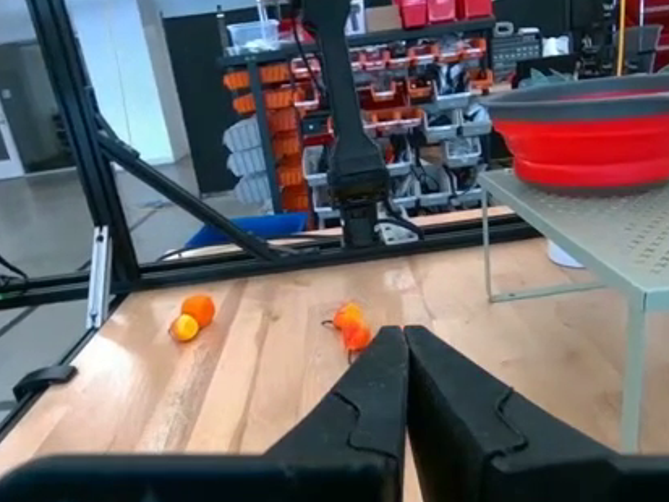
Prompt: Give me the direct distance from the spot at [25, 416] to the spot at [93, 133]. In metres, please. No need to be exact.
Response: 0.38 m

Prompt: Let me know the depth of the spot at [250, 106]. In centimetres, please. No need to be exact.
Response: 281 cm

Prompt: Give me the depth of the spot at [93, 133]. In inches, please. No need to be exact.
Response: 28 in

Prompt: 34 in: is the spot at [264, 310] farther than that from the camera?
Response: No

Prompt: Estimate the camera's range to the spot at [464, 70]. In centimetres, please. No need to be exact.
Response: 233 cm

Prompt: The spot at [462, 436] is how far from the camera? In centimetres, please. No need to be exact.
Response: 6 cm

